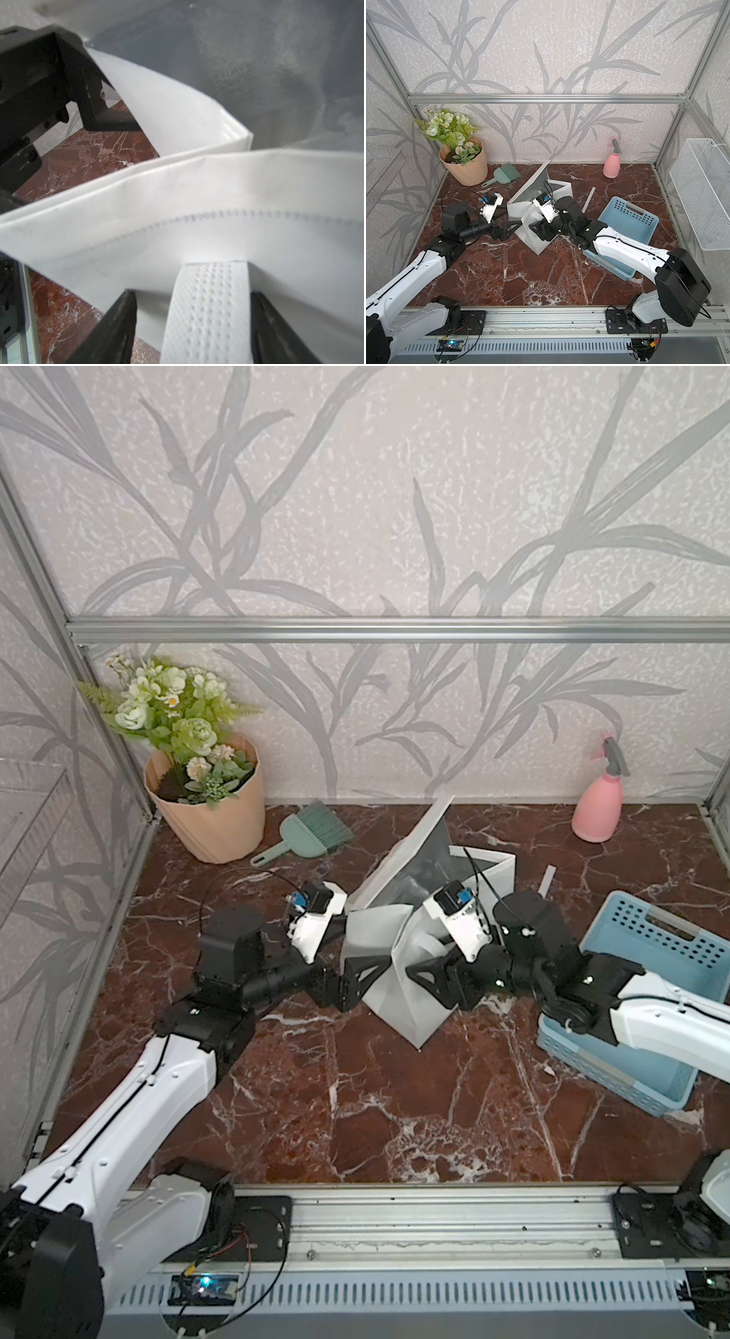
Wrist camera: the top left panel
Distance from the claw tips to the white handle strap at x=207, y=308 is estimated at 2.9 cm.
